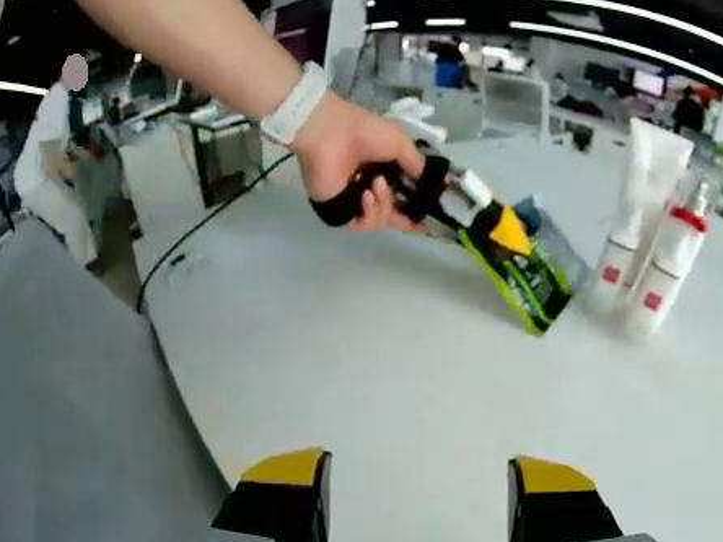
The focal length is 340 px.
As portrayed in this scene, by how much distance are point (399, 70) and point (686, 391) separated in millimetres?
3403

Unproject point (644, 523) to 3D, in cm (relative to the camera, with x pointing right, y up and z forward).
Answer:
(16.4, -15.0, 11.0)

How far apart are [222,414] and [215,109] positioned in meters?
0.641

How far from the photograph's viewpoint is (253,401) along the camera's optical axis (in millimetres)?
218

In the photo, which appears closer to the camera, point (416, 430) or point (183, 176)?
point (416, 430)

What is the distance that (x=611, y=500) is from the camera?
0.130 meters

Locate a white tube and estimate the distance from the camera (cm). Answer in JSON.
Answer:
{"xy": [637, 218], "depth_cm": 20.8}

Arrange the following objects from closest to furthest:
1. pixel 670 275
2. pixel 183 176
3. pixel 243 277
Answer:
pixel 670 275, pixel 243 277, pixel 183 176

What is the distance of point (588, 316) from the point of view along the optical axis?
0.267 meters

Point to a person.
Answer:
[44, 153]

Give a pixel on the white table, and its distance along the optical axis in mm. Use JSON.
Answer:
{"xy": [406, 383], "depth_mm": 226}

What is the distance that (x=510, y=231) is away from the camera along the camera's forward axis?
278 mm

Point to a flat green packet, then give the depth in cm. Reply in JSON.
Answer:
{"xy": [531, 280], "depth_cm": 27.7}

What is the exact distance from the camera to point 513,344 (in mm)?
249

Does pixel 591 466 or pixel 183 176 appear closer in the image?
pixel 591 466

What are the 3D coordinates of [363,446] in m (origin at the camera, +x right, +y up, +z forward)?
(-0.001, -0.104, 0.187)

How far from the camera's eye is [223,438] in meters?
0.192

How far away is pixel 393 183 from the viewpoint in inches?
11.25

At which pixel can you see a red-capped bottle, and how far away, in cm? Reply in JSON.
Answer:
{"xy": [670, 277], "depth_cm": 18.9}

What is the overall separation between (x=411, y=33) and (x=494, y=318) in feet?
17.618

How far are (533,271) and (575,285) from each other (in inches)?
2.55

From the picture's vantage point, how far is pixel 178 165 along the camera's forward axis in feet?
4.947
